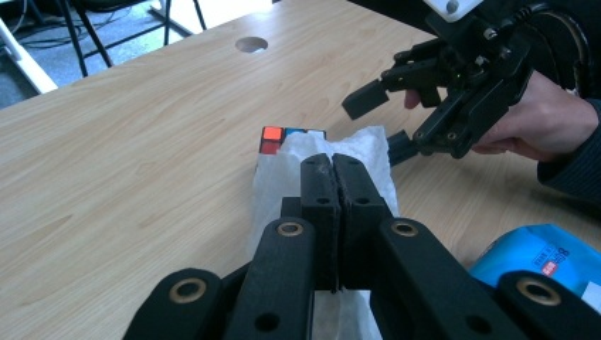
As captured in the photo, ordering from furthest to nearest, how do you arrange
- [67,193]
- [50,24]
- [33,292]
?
[50,24] → [67,193] → [33,292]

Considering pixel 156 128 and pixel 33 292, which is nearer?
pixel 33 292

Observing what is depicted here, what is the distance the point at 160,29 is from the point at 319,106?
1600 millimetres

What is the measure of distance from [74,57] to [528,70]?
183.9cm

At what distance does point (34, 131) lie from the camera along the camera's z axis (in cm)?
33.2

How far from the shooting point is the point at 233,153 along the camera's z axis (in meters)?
0.33

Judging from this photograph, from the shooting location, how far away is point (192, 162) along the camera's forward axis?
0.32m

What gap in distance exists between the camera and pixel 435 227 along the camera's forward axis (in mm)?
283

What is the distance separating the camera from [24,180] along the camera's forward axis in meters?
0.29

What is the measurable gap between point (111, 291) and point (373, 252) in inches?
9.17

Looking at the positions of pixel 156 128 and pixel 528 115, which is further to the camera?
pixel 156 128

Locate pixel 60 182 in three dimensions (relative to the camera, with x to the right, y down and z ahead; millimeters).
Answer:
(-230, 11, 292)

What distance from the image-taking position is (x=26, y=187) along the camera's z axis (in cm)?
28.6

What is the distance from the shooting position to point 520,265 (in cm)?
19.3

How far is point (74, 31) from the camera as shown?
3.737 ft

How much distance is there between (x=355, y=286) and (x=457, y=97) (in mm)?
184

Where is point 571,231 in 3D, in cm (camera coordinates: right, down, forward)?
(25.5, 5.8, 28.7)

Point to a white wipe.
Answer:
(369, 145)

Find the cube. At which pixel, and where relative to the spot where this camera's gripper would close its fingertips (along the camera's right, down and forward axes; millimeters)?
(274, 139), offset (-32, -34, 150)
